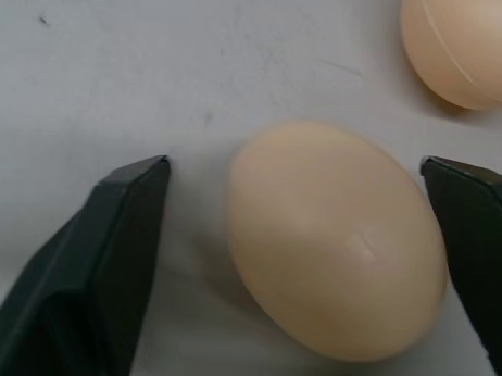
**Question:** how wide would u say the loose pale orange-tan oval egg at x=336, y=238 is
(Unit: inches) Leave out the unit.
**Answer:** 1.9

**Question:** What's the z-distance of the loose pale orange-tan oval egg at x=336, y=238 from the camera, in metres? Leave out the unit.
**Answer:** 0.073

